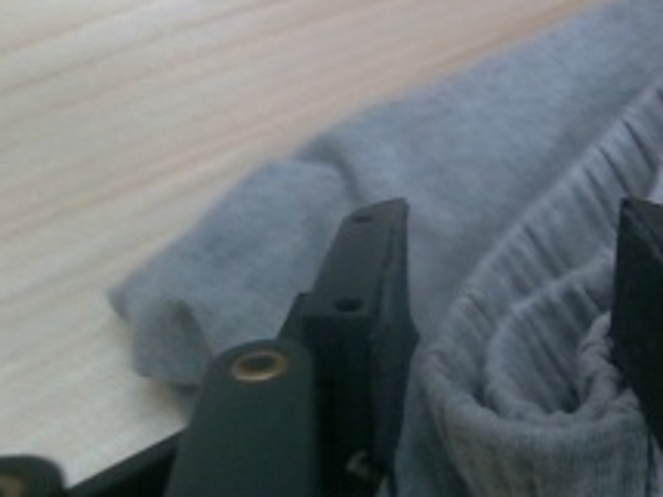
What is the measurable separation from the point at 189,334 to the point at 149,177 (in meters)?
0.061

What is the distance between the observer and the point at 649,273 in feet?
0.264

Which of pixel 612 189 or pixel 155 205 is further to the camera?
pixel 155 205

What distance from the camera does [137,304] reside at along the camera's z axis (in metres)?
0.131

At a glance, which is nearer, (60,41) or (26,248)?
(26,248)

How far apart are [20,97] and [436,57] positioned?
4.42 inches

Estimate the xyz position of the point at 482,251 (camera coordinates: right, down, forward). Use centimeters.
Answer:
(3.5, 0.1, 15.1)

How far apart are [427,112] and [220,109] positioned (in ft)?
0.180

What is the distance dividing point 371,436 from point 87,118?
13.1cm

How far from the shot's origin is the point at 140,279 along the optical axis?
0.135 meters

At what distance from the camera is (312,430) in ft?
0.205

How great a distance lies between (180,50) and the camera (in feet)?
0.621

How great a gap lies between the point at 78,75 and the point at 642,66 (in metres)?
0.153

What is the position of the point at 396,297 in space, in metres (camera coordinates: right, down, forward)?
(0.009, 0.006, 0.088)

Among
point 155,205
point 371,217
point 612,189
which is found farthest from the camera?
point 155,205

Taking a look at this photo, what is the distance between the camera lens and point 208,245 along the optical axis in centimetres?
13.3

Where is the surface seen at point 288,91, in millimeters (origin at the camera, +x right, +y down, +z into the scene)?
(-11, -44, 189)

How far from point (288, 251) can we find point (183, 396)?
0.039m

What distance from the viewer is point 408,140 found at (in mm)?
171

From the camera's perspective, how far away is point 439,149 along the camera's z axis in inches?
6.67

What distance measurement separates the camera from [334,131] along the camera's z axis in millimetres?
172

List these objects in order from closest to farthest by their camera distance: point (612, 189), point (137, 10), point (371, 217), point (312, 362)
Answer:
point (312, 362), point (371, 217), point (612, 189), point (137, 10)

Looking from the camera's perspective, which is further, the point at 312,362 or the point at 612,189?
the point at 612,189
